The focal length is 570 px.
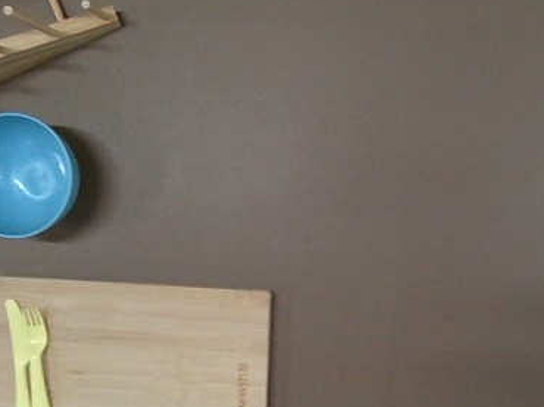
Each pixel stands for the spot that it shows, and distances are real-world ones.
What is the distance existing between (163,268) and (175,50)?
25.0 centimetres

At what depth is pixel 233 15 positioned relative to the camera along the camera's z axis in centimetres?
67.5

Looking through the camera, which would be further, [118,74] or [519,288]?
[118,74]

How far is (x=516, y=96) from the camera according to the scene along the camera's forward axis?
2.016 feet

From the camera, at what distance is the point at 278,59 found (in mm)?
664

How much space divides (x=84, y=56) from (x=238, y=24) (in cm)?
18.3

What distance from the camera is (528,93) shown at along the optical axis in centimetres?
61.2

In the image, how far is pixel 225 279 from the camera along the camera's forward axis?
66.8 cm

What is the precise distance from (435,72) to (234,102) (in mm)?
230

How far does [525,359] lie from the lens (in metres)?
0.603

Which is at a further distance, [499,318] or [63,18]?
[63,18]

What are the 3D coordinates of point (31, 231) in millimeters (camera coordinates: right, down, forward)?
(-263, 33, 672)

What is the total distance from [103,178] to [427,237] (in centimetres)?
38.0

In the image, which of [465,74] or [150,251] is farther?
[150,251]

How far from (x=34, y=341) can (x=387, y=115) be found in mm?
481

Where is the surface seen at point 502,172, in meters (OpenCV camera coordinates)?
(0.258, -0.036, 0.615)

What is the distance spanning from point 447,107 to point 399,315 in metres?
0.241

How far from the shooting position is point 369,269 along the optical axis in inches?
25.14

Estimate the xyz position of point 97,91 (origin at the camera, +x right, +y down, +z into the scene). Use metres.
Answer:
(-0.197, -0.127, 0.701)

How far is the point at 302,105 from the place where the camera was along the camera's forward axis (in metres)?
0.658

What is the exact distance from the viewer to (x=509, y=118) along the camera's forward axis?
2.018ft
